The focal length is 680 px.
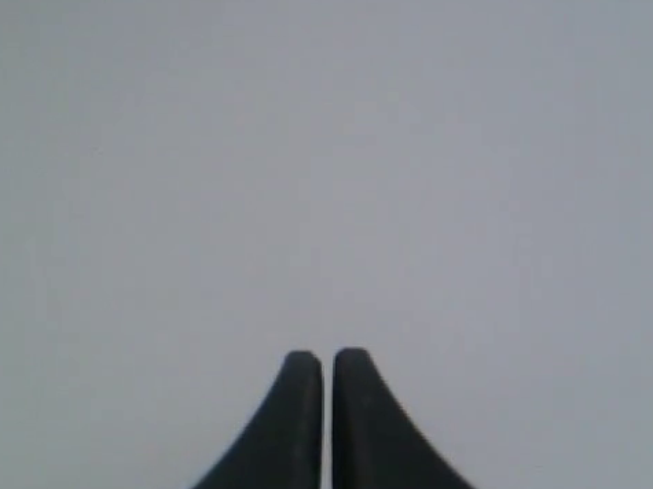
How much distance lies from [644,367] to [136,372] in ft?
1.442

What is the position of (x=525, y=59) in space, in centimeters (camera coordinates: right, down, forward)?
(16.1, -15.0, 54.3)

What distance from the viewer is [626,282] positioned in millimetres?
585

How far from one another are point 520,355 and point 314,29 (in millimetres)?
328

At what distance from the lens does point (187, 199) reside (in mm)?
556

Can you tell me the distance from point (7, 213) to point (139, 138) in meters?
0.123

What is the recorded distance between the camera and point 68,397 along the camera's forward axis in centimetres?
58.5

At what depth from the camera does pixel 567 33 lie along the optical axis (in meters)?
0.540

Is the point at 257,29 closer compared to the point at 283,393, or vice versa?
the point at 283,393

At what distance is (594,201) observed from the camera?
22.44 inches

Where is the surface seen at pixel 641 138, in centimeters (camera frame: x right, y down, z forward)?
(26.0, -8.8, 56.0)

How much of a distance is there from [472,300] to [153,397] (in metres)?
0.286

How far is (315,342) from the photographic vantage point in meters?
0.588

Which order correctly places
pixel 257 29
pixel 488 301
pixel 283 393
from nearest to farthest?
pixel 283 393 → pixel 257 29 → pixel 488 301

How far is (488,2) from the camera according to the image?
53.1cm

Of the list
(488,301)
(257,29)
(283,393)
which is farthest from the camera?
(488,301)

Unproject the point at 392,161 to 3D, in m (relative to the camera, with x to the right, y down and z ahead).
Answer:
(0.055, -0.069, 0.558)

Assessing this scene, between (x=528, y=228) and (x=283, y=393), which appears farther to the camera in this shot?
(x=528, y=228)

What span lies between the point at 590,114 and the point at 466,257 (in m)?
0.155

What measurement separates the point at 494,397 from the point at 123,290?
33.4 cm

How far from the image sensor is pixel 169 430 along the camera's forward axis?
0.597 meters

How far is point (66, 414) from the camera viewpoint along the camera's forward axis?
23.13 inches

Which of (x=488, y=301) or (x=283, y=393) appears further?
(x=488, y=301)
